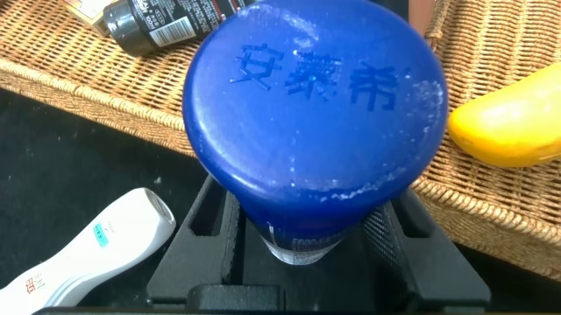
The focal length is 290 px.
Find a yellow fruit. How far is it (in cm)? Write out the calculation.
Position in the image: (513, 122)
Edge pixels: (500, 89), (534, 165)
Size in pixels = sqrt((534 - 500)^2 + (165 - 89)^2) = 83 px
Physical size ≈ 5.2 cm
Distance from the camera = focal length * physical size / size in pixels = 290 * 5.2 / 83 = 18.2 cm
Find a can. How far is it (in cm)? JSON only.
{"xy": [311, 114], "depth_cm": 5.7}
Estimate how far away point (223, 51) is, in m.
0.064
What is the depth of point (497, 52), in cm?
23.9
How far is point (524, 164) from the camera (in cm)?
17.9
